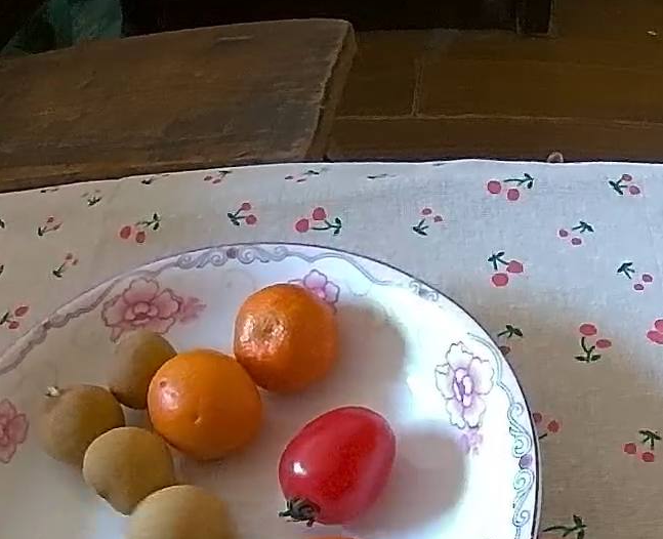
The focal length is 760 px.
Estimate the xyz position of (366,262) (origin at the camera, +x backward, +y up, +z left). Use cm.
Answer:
(-25.2, 0.2, -1.1)

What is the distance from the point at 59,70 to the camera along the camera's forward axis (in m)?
0.48

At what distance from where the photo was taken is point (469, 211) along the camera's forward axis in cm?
30.9

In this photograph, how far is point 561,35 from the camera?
3.033 ft

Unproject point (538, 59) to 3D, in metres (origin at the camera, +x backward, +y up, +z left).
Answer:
(-0.886, 0.262, -0.247)

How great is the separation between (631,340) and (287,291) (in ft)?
0.39

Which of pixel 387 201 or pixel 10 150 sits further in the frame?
pixel 10 150

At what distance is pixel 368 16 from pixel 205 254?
2.455ft

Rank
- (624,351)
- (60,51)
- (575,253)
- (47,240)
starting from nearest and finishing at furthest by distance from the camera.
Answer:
(624,351)
(575,253)
(47,240)
(60,51)

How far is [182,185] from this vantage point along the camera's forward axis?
0.35m

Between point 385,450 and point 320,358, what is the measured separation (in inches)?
1.63

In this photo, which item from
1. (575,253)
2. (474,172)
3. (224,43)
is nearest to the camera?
(575,253)

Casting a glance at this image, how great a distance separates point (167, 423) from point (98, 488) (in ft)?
0.09

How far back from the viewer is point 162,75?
445 mm

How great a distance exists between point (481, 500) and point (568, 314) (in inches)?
3.83

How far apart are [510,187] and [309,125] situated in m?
0.12

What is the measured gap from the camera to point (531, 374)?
0.25 metres

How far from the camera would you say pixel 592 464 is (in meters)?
0.22

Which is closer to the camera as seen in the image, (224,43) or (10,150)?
(10,150)

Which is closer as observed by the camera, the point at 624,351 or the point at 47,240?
the point at 624,351

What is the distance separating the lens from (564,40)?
91.5 centimetres

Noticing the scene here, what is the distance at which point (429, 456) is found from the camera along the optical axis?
0.22m

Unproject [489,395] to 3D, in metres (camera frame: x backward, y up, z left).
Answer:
(-0.210, -0.035, -0.044)
